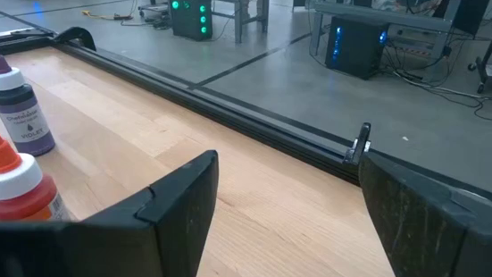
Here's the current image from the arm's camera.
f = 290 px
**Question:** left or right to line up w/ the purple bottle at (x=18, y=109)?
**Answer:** Left.

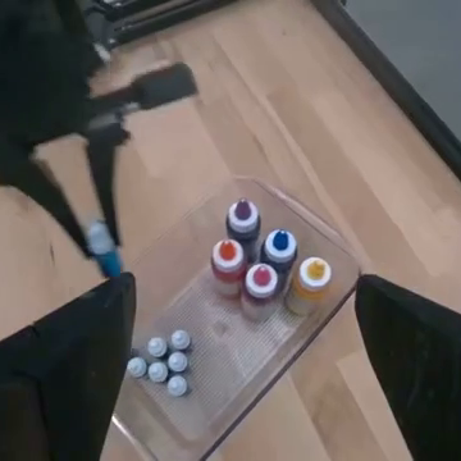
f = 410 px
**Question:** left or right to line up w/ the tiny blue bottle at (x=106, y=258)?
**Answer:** Left.

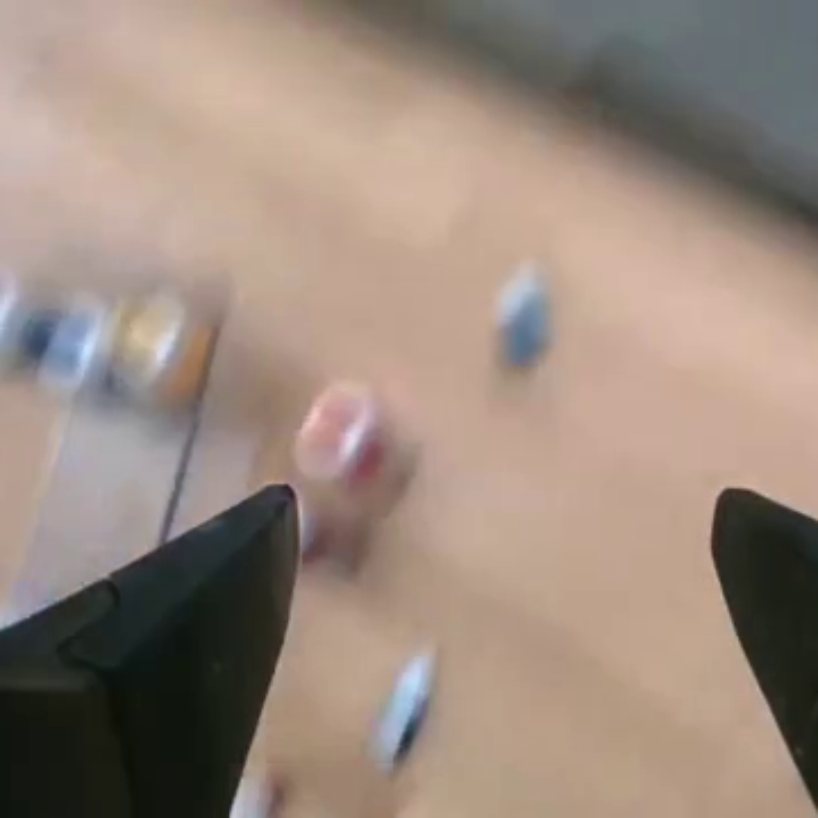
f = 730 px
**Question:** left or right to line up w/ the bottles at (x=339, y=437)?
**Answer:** Left.

